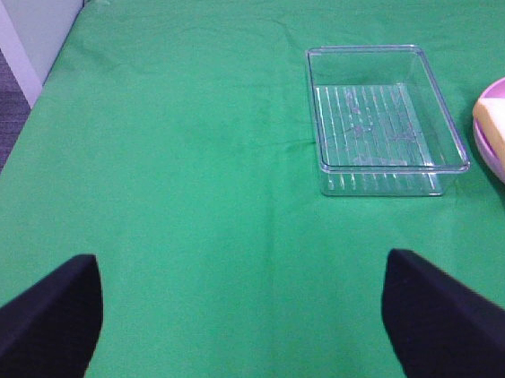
The left/right gap between the gripper fingers and the cheese @ (502, 118) measures 26.0 cm right.
The approach-axis offset between the TCP and the cheese @ (502, 118) is 31.8 cm.
